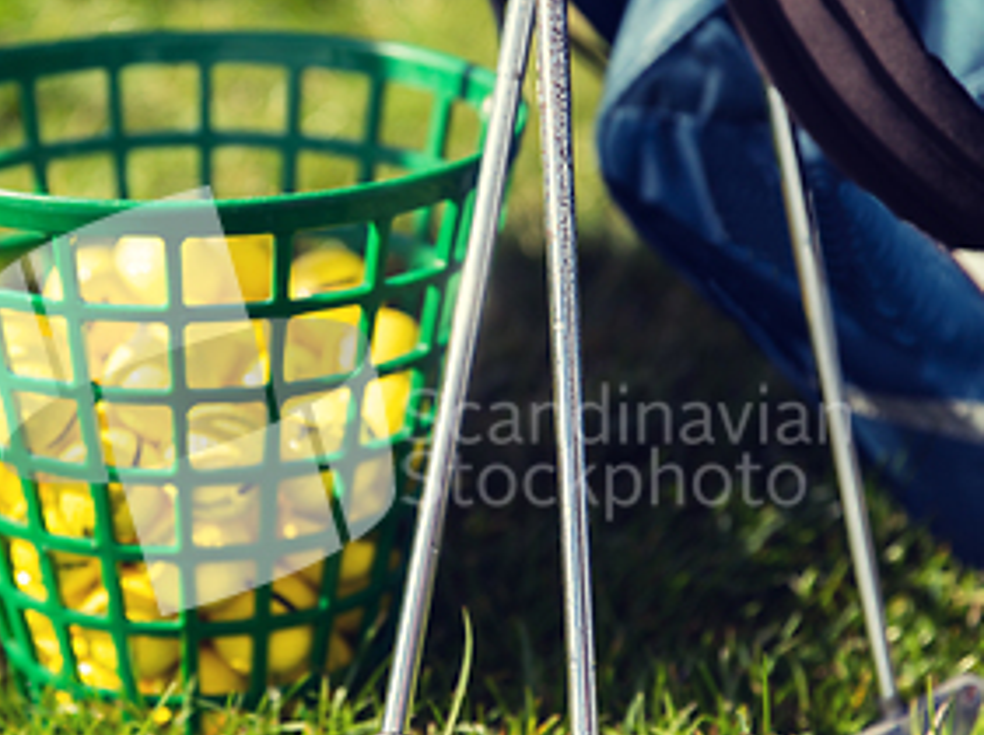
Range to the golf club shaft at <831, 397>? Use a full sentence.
Along the camera's viewing axis, the golf club shaft at <831, 397> is 84.3 cm out.
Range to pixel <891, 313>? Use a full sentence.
Along the camera's viewing axis, pixel <891, 313> is 89.0 cm out.
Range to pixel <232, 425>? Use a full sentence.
Along the camera's viewing axis, pixel <232, 425> is 79.9 cm out.
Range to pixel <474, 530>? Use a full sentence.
Along the camera's viewing axis, pixel <474, 530> is 97.8 cm out.
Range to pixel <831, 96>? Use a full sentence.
Along the camera's viewing axis, pixel <831, 96> is 75.5 cm out.
